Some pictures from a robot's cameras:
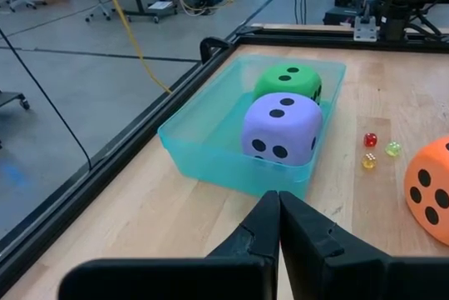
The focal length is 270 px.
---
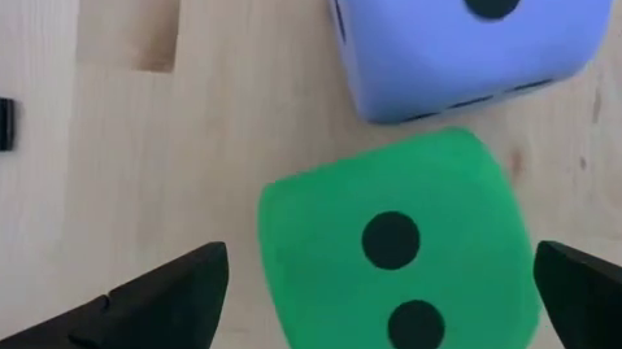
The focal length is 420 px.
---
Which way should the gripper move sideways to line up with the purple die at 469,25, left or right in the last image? Right.
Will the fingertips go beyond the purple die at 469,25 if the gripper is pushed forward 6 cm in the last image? Yes.
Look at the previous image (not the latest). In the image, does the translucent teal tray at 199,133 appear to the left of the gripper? Yes.
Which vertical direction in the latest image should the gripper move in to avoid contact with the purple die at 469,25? Down.
